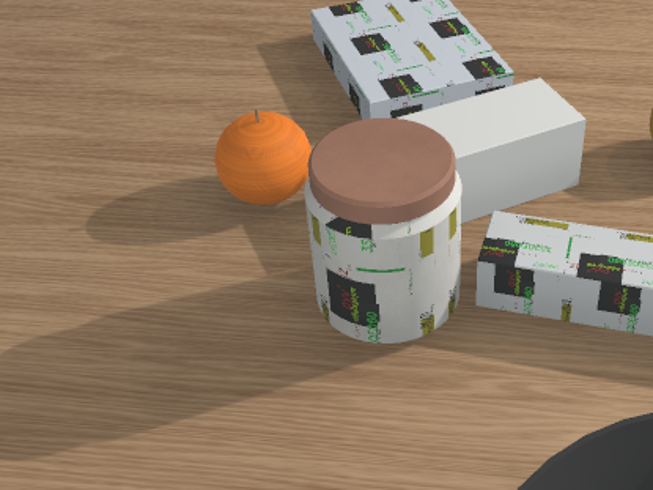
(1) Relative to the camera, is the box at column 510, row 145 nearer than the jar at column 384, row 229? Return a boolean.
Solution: False
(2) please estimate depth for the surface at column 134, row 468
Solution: 18.6 in.
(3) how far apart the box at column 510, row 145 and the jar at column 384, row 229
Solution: 5.7 in.
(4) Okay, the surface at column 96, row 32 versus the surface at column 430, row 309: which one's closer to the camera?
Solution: The surface at column 430, row 309.
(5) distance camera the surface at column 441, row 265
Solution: 19.1 in.
